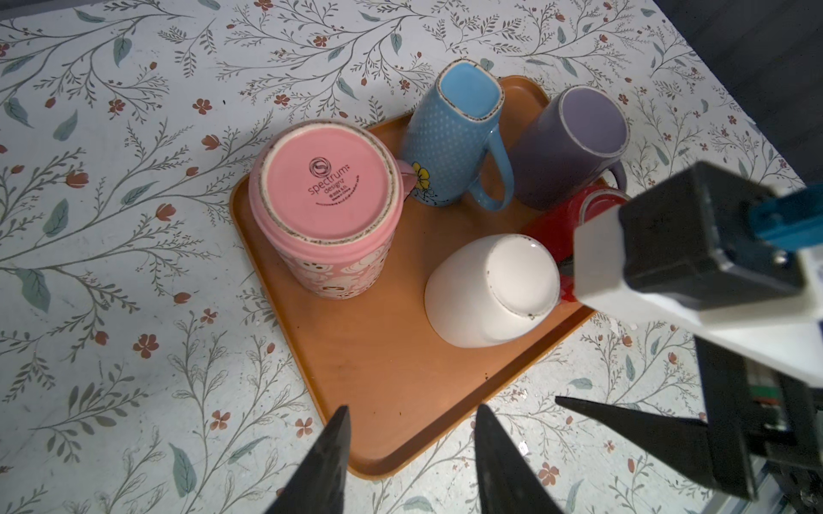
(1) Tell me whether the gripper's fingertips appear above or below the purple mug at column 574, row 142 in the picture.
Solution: In the picture, the gripper's fingertips are below the purple mug at column 574, row 142.
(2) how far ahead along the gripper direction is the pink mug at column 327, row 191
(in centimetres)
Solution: Roughly 10.1 centimetres.
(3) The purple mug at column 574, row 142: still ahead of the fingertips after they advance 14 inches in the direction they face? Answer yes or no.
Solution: no
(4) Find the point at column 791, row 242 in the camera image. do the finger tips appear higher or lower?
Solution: The finger tips are lower in the camera image.
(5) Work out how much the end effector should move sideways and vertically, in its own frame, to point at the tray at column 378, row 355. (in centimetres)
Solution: The gripper should go 2.7 centimetres left and 9.7 centimetres down.
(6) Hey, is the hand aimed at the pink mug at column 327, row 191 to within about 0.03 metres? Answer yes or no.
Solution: no
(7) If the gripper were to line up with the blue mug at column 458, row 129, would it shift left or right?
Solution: I'd say right.
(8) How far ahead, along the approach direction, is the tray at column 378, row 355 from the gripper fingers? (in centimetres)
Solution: 12.8 centimetres along the approach axis.
